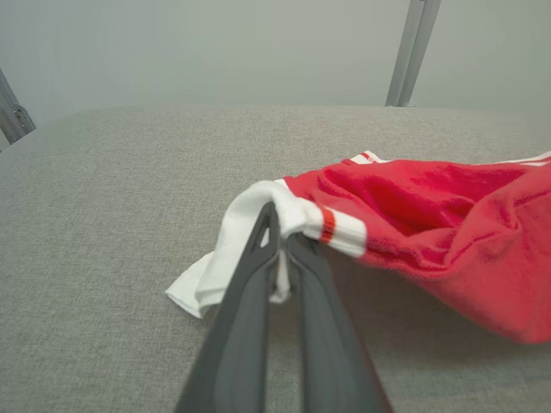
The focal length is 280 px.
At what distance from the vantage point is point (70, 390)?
0.133 metres

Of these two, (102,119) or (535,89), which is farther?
(535,89)

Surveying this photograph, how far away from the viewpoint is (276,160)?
0.856 ft

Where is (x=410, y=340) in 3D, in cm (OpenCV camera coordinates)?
(7.1, 7.1, 15.0)

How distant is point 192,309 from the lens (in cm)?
15.7

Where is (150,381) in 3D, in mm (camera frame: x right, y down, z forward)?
(-62, 87, 137)

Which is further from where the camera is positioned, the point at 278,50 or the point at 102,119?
the point at 278,50

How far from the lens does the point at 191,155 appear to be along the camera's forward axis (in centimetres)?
27.1

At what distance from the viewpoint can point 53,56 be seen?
0.597 m

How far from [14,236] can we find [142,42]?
0.543 metres

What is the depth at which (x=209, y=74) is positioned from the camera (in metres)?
0.626

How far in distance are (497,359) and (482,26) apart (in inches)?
27.44

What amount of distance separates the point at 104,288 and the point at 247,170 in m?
0.140

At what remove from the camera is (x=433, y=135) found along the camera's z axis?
0.992 feet

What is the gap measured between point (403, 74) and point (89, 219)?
67.8cm

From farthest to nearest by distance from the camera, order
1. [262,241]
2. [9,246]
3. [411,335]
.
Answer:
1. [9,246]
2. [411,335]
3. [262,241]

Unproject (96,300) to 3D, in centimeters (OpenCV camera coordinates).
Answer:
(-10.7, 5.6, 16.4)

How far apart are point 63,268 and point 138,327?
7.3 centimetres

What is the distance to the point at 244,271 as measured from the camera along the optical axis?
0.242 feet

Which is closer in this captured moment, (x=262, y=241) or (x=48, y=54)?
(x=262, y=241)

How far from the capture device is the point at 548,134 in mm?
316

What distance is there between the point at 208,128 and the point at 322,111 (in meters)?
0.149

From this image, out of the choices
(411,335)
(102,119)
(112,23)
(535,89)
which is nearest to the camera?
(411,335)
